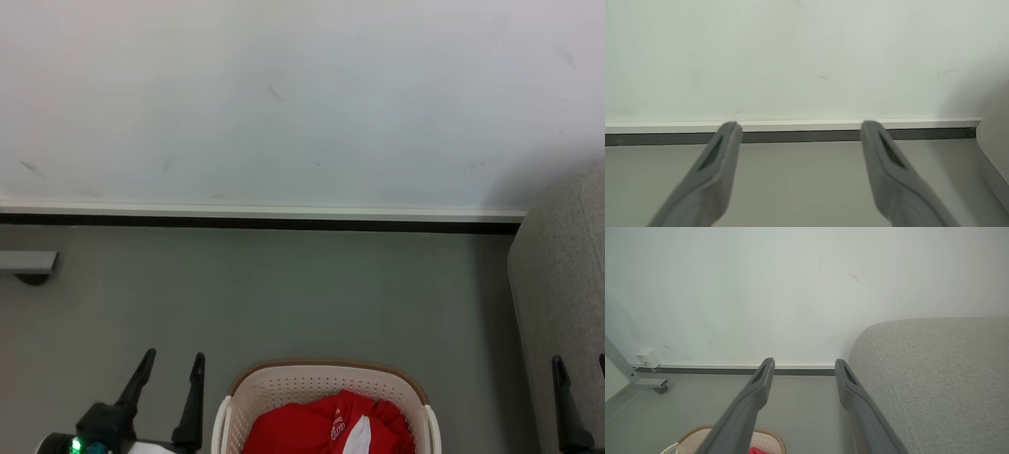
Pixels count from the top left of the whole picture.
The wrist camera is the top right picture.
Query: Compute the depth of pixel [933, 204] in camera coordinates. [cm] No need to be exact. Write numbers in words.
Result: Seven centimetres.
Query: What's the distance to pixel [628, 180] from the camera position in cm? No need to be exact. Write numbers in words.
Result: Sixty-three centimetres.
Query: When you look at this photo, can you tell me which of the two, pixel [873, 141] or pixel [724, 104], is positioned farther away from the camera that took it?
Result: Pixel [724, 104].
Query: Is pixel [998, 42] more than 30 centimetres from where the picture was taken? Write 1 for yes and 0 for no.
Result: 1
